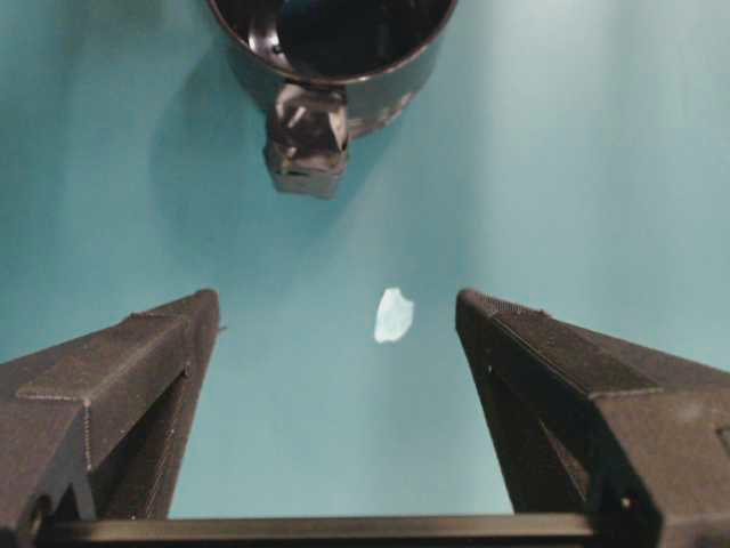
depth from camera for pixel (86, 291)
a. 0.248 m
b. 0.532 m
a
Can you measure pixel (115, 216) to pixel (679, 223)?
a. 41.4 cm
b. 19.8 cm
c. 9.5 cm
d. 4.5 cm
b
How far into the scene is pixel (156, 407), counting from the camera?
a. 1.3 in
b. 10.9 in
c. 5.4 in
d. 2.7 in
c
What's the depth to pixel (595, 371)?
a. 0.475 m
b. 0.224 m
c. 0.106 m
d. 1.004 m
c
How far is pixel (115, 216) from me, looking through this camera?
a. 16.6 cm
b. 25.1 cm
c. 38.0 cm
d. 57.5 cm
b
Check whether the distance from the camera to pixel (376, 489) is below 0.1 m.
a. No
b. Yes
a
